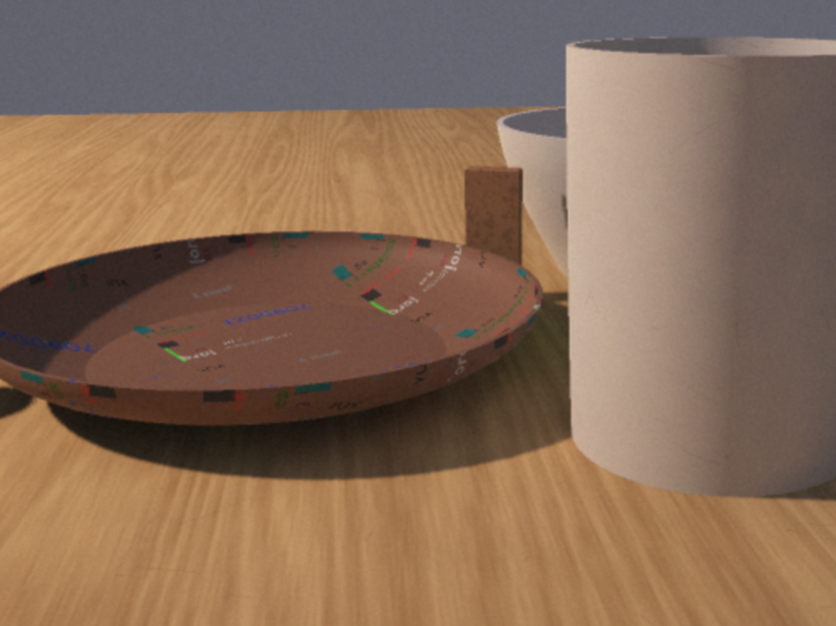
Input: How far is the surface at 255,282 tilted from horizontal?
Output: approx. 24 deg
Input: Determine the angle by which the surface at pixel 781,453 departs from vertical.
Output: approx. 2 deg
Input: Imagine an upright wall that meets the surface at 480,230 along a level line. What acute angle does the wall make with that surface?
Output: approx. 0 deg
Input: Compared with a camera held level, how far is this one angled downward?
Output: approx. 17 deg
